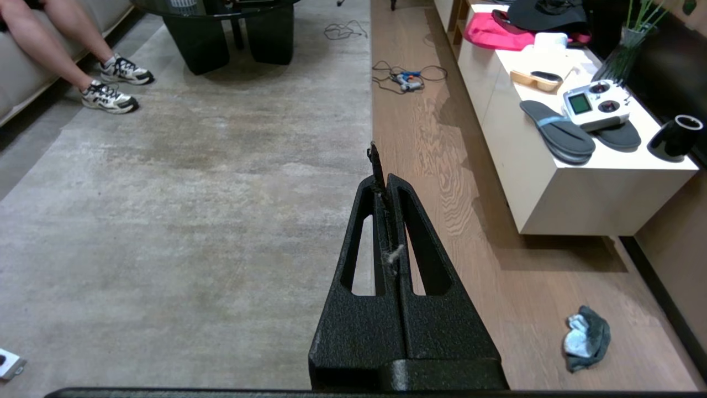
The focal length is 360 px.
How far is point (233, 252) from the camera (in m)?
1.225
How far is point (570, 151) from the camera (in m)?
0.940
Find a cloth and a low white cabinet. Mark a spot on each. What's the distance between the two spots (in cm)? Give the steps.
Cloth: pixel (586, 339), depth ≈ 100.5 cm
Low white cabinet: pixel (585, 194), depth ≈ 101.8 cm
Difference in the image plane ≈ 41.1 cm
Depth difference = 101.8 - 100.5 = 1.3 cm
Total distance = √(difference in the image plane² + depth difference²) = √(41.1² + 1.3²) = 41.1 cm
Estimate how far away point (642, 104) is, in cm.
119.8
